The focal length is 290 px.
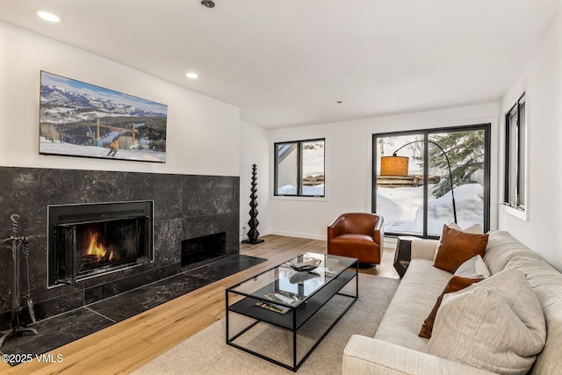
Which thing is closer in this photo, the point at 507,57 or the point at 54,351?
the point at 54,351

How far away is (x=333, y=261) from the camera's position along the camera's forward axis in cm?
308

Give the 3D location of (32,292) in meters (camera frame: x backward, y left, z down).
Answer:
(-2.48, 2.16, 0.91)

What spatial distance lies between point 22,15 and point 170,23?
3.71ft

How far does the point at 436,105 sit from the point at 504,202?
5.91 feet

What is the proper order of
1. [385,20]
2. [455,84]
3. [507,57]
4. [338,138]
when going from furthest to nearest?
[338,138]
[455,84]
[507,57]
[385,20]

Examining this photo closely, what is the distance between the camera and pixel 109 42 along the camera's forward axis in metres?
2.69

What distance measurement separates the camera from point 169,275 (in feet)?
12.1

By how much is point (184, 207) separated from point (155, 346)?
2027 millimetres

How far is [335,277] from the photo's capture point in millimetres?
2529

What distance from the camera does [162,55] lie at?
2957mm

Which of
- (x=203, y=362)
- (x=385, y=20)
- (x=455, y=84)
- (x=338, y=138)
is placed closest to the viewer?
(x=203, y=362)

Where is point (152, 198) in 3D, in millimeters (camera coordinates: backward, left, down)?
(-3482, 1565, 139)

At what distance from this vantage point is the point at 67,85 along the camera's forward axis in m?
2.68

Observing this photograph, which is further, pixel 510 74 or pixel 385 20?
pixel 510 74

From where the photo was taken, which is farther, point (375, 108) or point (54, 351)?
point (375, 108)

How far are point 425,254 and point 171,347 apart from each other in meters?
2.63

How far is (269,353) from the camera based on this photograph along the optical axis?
6.66 feet

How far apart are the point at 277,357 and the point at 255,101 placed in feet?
11.9

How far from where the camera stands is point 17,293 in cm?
233

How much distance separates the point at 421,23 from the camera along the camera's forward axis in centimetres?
233

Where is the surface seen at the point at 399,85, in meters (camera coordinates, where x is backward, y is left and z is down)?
(-3.78, -1.57, -1.34)

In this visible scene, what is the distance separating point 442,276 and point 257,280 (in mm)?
1610
